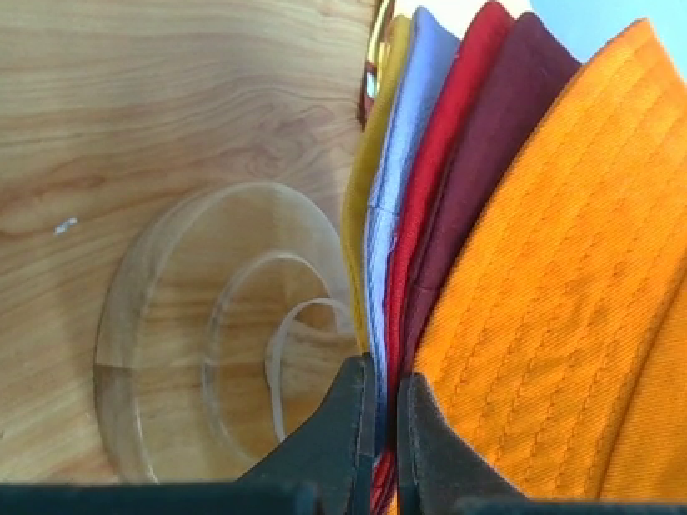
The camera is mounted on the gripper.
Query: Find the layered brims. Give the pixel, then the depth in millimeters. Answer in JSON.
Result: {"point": [414, 225], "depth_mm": 149}
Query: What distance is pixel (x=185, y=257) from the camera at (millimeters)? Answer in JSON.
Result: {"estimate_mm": 248}
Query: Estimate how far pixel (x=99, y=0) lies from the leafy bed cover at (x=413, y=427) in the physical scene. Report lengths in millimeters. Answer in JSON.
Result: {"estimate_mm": null}
